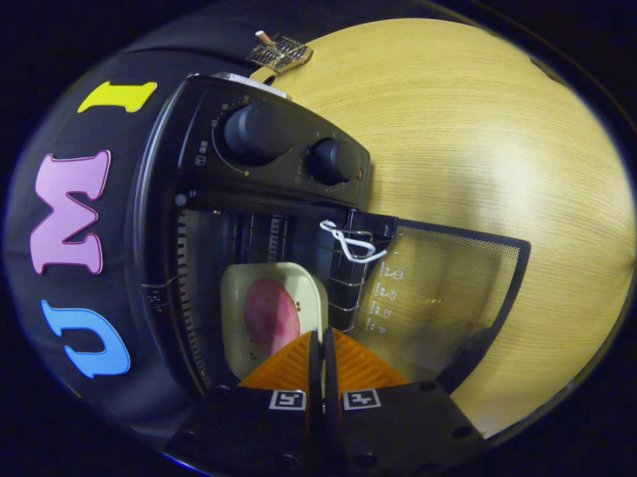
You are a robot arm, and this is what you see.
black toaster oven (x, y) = (261, 193)
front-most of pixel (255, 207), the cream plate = pixel (255, 207)
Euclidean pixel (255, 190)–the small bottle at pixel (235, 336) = not in view
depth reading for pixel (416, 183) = 18.8 cm
